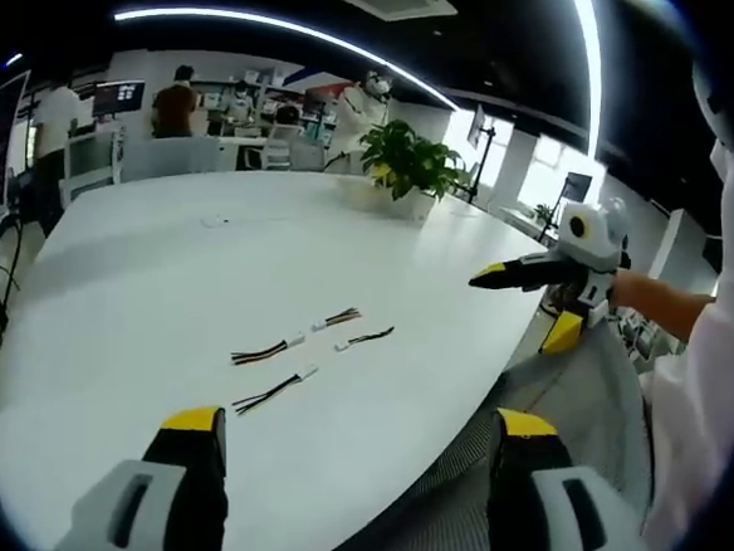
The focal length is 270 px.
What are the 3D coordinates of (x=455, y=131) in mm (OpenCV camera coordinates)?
(1947, -3197, 5014)

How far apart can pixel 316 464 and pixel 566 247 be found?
0.343 m

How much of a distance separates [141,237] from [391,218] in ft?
2.375

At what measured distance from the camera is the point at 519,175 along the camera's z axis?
14.489ft

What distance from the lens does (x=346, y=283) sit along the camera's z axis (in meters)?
0.440

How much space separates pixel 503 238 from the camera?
46.75 inches

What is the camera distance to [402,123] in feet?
2.638

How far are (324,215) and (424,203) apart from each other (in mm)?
323

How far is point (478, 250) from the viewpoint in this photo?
0.836 m

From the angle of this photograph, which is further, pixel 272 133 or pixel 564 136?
pixel 564 136

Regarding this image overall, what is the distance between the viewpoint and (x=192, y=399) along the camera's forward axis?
0.626 ft

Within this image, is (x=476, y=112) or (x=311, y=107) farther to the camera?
(x=311, y=107)

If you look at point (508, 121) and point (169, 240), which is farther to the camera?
point (508, 121)

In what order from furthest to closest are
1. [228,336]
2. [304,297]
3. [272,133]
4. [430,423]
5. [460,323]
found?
[272,133]
[460,323]
[304,297]
[228,336]
[430,423]

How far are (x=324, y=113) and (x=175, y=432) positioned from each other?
4772mm

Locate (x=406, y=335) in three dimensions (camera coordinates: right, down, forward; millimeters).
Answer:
(56, 84, 364)

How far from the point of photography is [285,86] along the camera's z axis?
4532mm

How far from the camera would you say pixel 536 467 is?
0.057 meters

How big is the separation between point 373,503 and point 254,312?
262 millimetres

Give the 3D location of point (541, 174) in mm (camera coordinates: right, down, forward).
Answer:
(3406, -2032, 4116)

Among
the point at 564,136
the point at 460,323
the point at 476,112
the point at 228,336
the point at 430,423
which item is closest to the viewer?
the point at 430,423

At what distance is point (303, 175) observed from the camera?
1168 millimetres

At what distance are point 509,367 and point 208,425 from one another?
39.4 cm
